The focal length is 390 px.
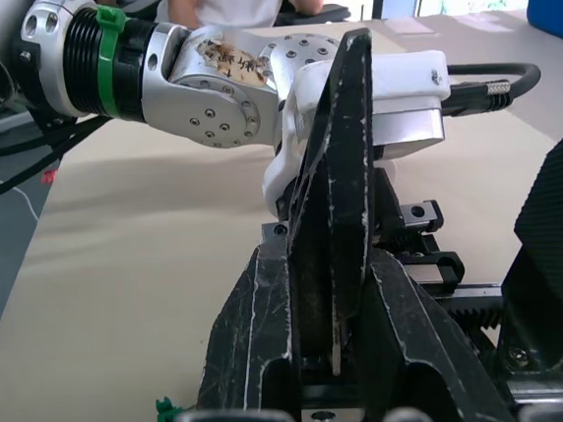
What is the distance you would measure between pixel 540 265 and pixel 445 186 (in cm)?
17.7

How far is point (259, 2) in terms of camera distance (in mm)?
1132

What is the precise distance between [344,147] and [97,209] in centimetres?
22.4

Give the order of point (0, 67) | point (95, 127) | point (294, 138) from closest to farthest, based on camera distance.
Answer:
point (294, 138) < point (0, 67) < point (95, 127)

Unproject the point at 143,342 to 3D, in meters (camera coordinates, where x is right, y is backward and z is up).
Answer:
(-0.061, -0.172, -0.058)

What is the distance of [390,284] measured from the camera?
0.234 ft

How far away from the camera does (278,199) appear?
0.168 metres

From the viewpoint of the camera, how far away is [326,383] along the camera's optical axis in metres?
0.096

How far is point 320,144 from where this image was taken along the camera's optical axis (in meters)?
0.078

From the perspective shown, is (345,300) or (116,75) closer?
(345,300)

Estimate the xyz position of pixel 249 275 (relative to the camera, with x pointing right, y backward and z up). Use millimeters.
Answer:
(-6, -73, -12)

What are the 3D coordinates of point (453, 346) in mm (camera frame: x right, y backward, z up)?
(28, -61, -22)

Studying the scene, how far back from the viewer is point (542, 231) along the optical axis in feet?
0.295

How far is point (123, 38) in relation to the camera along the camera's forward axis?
7.76 inches

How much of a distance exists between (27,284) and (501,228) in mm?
266

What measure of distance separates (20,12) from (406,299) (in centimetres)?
23.1

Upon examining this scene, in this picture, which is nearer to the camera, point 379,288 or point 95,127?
point 379,288

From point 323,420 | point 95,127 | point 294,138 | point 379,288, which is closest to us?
point 379,288

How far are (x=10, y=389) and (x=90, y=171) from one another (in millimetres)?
165

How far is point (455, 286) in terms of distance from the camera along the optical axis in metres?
0.120

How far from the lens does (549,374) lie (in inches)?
3.70

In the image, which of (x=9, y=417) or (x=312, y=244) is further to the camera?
(x=9, y=417)

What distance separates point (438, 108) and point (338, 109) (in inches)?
2.10
